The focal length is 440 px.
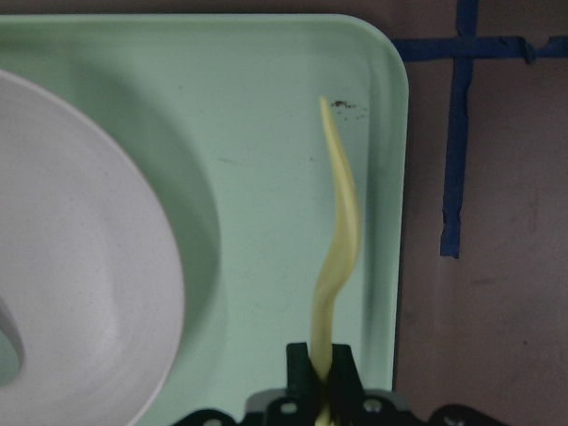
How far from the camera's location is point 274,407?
0.370ft

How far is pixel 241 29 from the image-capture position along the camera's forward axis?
0.638 ft

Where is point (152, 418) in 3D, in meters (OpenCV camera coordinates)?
(-0.071, 0.111, 0.236)

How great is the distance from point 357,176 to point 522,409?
0.566 ft

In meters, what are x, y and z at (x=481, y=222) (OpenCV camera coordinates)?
(0.102, 0.005, 0.225)

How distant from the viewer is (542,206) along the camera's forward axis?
0.738 feet

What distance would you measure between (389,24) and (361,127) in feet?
0.156

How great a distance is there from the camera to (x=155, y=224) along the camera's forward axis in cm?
19.4

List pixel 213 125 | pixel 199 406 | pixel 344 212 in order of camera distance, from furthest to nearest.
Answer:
pixel 199 406 → pixel 213 125 → pixel 344 212

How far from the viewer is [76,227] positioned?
0.679ft

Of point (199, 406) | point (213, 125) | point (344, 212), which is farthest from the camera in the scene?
point (199, 406)

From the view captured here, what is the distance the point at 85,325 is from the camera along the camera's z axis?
219mm

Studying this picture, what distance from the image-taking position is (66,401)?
22.8cm

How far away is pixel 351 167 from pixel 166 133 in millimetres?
89

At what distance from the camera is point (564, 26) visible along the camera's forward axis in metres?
0.206

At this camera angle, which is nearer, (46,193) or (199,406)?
(46,193)

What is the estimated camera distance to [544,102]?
213mm

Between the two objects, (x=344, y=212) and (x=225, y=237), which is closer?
(x=344, y=212)

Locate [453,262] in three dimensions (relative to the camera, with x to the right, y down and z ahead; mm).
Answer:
(89, 26, 229)

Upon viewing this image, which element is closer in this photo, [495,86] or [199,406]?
[495,86]

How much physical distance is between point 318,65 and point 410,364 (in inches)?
6.52

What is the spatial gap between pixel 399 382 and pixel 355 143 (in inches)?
5.33

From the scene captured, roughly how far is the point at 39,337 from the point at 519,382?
261 millimetres
